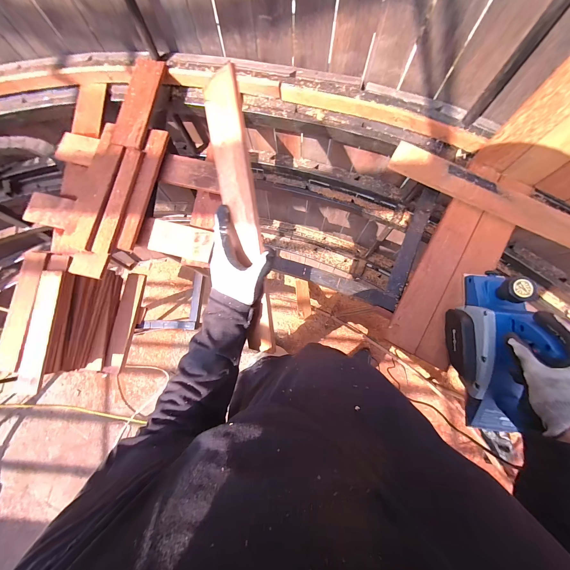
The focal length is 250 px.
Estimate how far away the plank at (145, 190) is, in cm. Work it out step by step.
Opposite edges: (161, 130), (124, 251)
True span ~ 25.9 cm
Span in pixels = sqrt((161 - 124)**2 + (251 - 130)**2) = 127 px
Distance from the camera = focal length * true span / span in pixels = 250 * 25.9 / 127 = 51.0 cm
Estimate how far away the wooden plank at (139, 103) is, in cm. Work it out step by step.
Opposite edges: (152, 59), (125, 147)
True span ~ 19.7 cm
Span in pixels = sqrt((152 - 125)**2 + (147 - 59)**2) = 92 px
Distance from the camera = focal length * true span / span in pixels = 250 * 19.7 / 92 = 53.5 cm
